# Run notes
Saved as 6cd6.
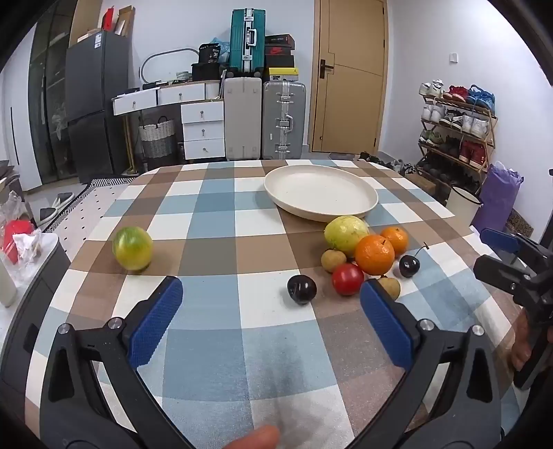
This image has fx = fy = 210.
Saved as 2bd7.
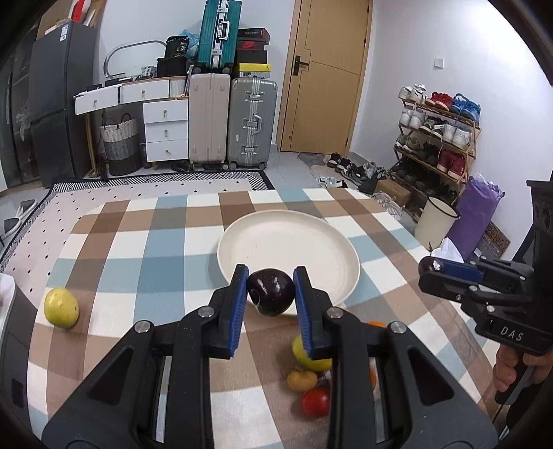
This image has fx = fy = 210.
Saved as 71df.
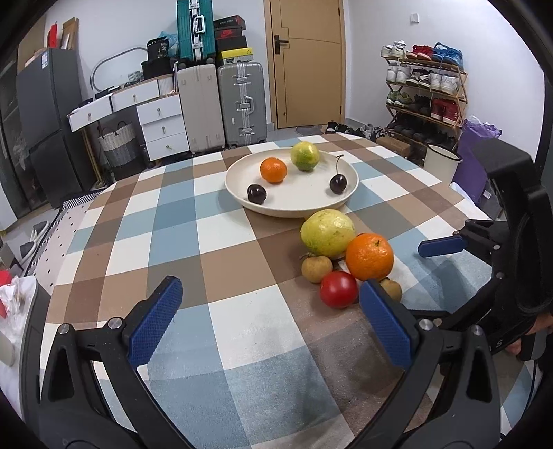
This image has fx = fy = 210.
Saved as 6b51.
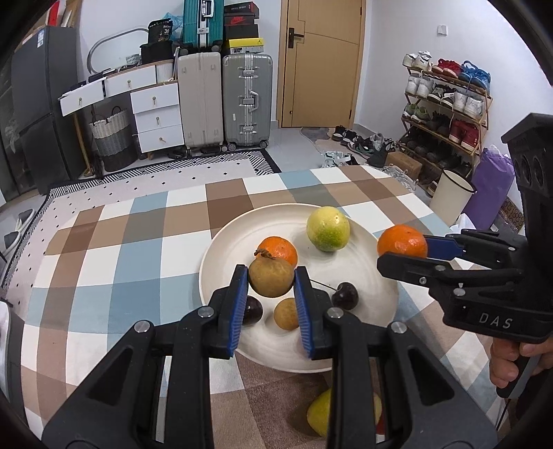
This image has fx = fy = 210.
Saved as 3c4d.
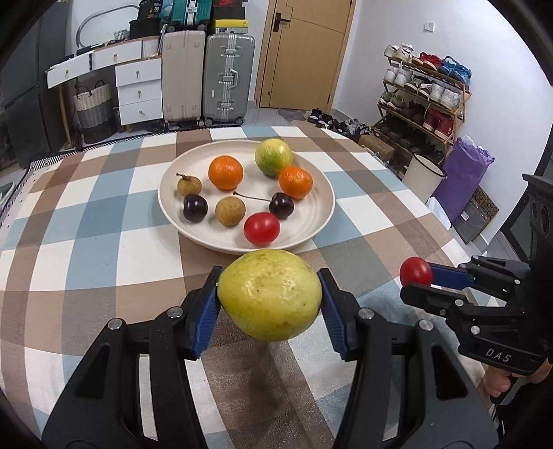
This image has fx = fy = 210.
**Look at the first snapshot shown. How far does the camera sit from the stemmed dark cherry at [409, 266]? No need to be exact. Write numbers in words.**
twenty-four centimetres

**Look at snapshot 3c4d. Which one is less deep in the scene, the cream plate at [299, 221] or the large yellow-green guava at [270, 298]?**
the large yellow-green guava

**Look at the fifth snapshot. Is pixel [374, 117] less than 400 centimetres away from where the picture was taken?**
yep

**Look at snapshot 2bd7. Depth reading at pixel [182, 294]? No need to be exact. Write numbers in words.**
twenty-eight centimetres

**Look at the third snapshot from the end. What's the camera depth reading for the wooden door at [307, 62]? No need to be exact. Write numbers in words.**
two hundred fourteen centimetres

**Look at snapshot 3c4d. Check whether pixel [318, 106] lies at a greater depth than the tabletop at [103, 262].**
yep

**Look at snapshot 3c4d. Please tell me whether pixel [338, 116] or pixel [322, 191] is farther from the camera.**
pixel [338, 116]

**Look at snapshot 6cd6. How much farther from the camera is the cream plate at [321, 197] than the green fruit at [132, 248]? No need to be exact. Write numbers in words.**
twenty-one centimetres

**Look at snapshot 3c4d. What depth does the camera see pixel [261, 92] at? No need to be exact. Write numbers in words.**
two hundred twenty-five centimetres

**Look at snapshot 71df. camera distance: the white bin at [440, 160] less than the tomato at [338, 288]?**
nope

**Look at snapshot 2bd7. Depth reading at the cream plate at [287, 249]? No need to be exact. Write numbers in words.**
thirty-eight centimetres

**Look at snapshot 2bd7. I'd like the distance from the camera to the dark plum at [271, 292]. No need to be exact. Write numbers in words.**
eleven centimetres

